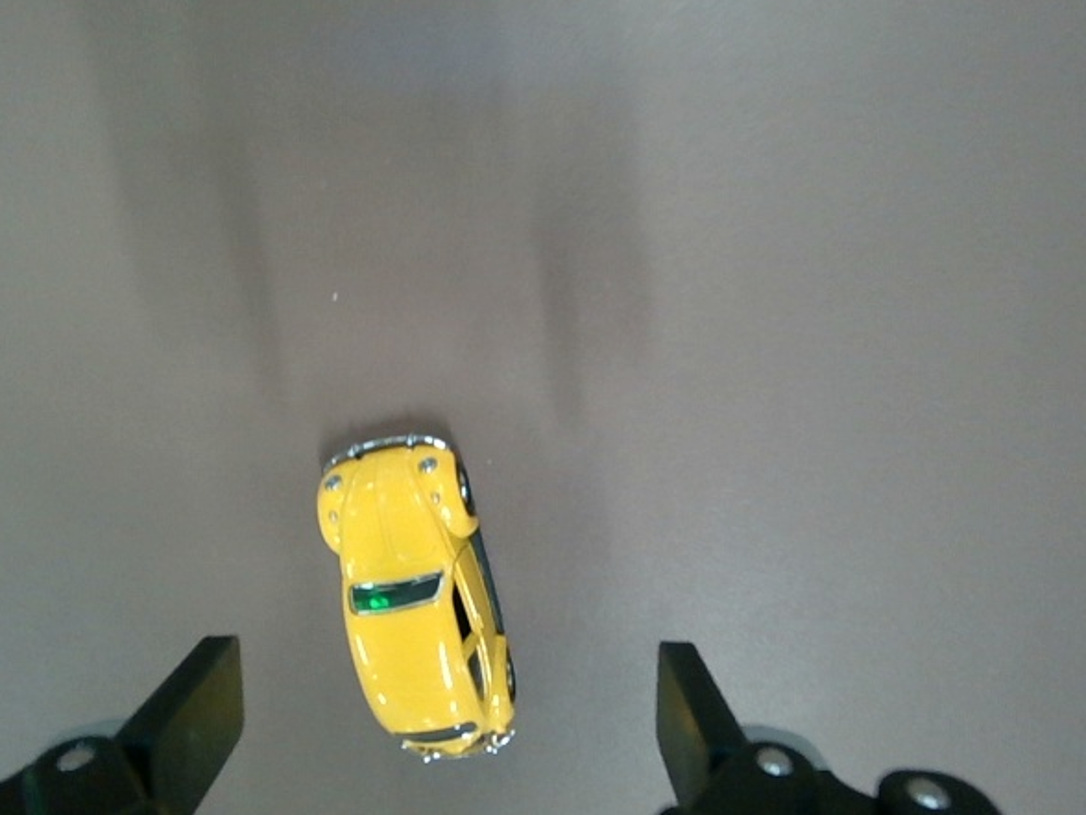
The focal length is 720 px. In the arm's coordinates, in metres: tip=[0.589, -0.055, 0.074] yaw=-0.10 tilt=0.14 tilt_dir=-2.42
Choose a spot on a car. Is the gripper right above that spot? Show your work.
Car: pixel (414, 596)
Spot straight below the gripper: (490, 527)
Error right in the image ≈ -0.019 m
Error up in the image ≈ -0.007 m
Image right, in the arm's axes = (cos(yaw), sin(yaw)) = (cos(-0.10), sin(-0.10)) = (0.995, -0.100)
Image up, in the arm's axes = (-sin(yaw), cos(yaw)) = (0.100, 0.995)
Move = error right · image right + error up · image up = -0.019 · (0.995, -0.100) + (-0.007) · (0.100, 0.995) = (-0.020, -0.005) m
New position = tip + move = (0.589, -0.055) + (-0.020, -0.005) = (0.569, -0.060) m
Length of the move = √((-0.020)² + (-0.005)²) = 0.021 m
Lined up (within 0.02 m)? 0.021 ≥ 0.02, so no
